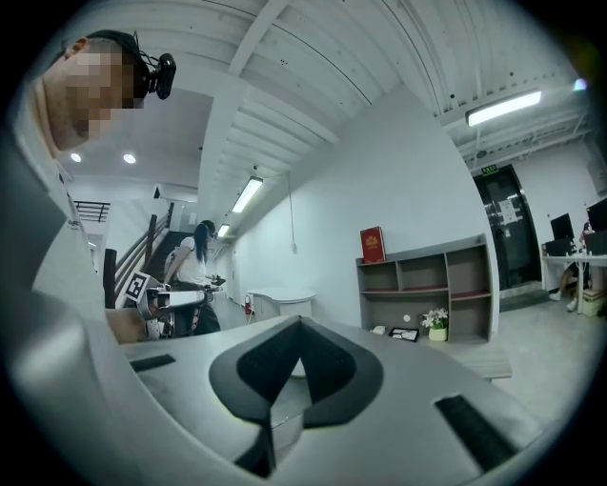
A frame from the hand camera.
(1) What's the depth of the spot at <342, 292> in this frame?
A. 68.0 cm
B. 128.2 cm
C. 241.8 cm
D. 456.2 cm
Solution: B
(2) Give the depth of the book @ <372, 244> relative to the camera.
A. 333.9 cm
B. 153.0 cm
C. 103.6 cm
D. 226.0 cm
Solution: C
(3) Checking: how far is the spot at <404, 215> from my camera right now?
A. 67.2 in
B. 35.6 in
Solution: B
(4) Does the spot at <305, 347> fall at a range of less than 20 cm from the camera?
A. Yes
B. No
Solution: A
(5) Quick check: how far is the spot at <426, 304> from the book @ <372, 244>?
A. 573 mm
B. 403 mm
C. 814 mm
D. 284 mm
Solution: A
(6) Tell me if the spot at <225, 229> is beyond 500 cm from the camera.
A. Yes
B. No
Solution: B
